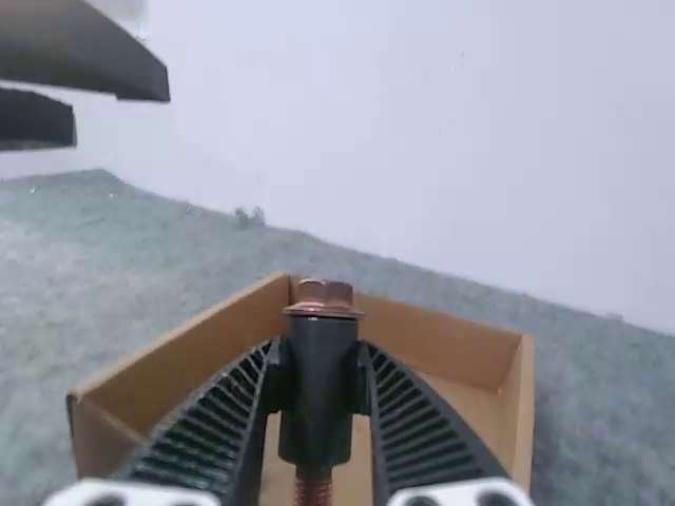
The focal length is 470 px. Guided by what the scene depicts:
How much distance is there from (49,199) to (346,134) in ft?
1.148

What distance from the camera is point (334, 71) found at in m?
0.445

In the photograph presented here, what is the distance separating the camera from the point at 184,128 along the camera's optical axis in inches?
21.57

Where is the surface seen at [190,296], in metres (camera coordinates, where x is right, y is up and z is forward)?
(-0.114, -0.031, 0.346)

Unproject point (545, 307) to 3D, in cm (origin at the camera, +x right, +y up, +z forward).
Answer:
(16.3, -4.4, 39.1)

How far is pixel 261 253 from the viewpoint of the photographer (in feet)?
1.455

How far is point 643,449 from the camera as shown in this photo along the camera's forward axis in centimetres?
23.9

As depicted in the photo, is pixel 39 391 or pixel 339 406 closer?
pixel 339 406

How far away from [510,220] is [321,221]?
7.43 inches

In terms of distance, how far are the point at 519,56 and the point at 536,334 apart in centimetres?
21.4

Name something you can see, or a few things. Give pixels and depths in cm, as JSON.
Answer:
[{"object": "copper bolt", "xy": [322, 296], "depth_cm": 11.6}, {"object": "black sleeve", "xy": [319, 391], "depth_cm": 11.1}]

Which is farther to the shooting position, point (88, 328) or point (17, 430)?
point (88, 328)

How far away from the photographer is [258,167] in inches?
20.18

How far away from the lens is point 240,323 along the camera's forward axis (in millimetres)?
257

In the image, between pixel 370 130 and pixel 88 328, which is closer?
pixel 88 328

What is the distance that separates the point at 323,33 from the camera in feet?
1.448

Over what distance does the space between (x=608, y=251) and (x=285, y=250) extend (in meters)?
0.277

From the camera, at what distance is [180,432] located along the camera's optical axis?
0.085 metres
